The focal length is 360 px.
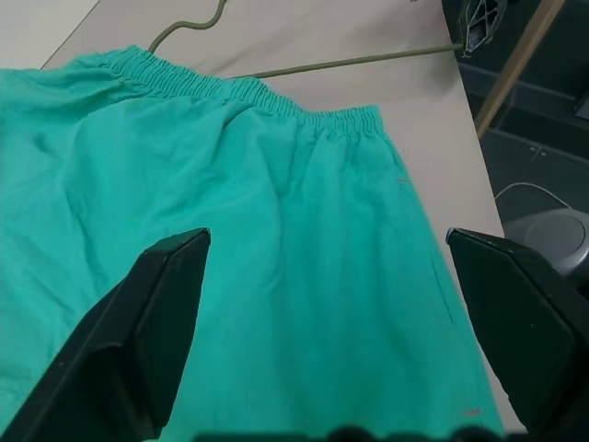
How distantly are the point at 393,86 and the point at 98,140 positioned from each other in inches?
9.40

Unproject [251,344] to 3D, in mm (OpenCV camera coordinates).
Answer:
(-19, 60, 177)

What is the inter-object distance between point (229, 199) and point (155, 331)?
5.91 inches

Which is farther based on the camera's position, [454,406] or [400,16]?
[400,16]

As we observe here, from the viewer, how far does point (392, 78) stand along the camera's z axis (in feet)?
1.050

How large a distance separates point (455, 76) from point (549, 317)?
320 mm

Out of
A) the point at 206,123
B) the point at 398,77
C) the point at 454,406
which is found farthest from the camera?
the point at 398,77

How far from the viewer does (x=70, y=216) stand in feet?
0.694

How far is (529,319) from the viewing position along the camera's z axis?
0.069m

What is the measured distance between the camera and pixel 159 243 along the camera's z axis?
87 millimetres

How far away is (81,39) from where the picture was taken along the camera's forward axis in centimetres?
34.0

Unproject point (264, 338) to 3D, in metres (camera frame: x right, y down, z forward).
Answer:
(-0.013, 0.058, 0.179)

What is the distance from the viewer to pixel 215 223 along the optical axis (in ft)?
0.686

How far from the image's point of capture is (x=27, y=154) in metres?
0.232

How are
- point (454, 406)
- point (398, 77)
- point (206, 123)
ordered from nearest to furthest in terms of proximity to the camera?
point (454, 406), point (206, 123), point (398, 77)

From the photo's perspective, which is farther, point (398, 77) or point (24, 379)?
point (398, 77)

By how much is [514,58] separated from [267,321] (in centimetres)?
82.2

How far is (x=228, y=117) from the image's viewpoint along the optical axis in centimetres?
23.9

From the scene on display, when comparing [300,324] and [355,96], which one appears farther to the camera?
[355,96]

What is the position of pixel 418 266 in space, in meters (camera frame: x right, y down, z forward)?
(0.073, 0.025, 0.207)

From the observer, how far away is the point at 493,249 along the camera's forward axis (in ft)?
0.266

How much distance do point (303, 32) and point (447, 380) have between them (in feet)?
1.088

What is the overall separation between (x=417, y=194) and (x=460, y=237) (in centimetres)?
15.8
